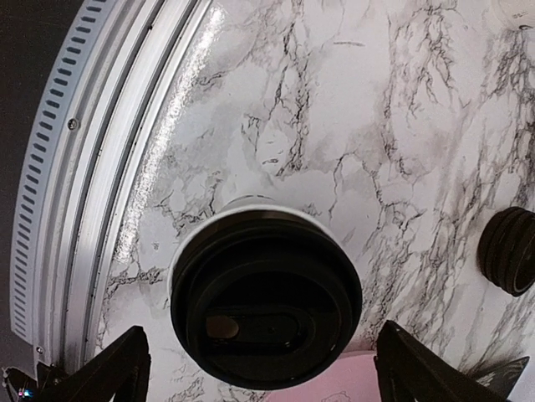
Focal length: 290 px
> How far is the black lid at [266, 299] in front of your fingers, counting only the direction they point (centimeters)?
For the fingertips to be even with the black lid at [266, 299], the arm must advance 1.6cm.
